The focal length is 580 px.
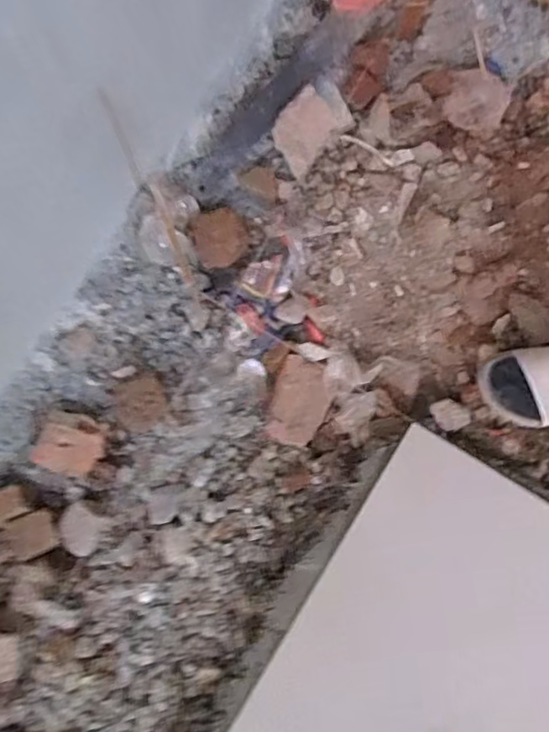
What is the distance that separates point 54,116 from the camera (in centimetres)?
65.3

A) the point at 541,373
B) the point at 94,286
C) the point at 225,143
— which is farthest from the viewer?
the point at 225,143

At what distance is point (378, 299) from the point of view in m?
0.914

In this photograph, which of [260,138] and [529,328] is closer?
[529,328]

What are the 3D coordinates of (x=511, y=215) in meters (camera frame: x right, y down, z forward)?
(0.370, -0.235, 0.911)

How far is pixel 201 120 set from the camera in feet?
3.102

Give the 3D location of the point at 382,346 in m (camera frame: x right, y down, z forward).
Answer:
(0.167, -0.031, 0.904)

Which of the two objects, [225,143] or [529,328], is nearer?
[529,328]

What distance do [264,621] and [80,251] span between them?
0.585 metres

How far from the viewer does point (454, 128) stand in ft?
3.102

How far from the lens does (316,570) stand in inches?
31.43

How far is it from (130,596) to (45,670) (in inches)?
6.13

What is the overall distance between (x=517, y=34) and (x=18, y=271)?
869 millimetres

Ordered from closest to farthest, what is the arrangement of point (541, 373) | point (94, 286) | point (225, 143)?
point (541, 373) → point (94, 286) → point (225, 143)

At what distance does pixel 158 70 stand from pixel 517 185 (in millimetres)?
568

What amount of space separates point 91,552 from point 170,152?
63.1 centimetres

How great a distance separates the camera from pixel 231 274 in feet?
3.102

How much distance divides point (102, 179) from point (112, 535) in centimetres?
51.8

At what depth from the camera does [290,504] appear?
0.848 metres

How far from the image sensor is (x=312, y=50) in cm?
97.4

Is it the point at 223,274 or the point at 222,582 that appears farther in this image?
the point at 223,274

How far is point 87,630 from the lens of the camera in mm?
846

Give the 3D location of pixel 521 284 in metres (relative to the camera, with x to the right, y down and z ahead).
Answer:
(0.375, -0.124, 0.885)
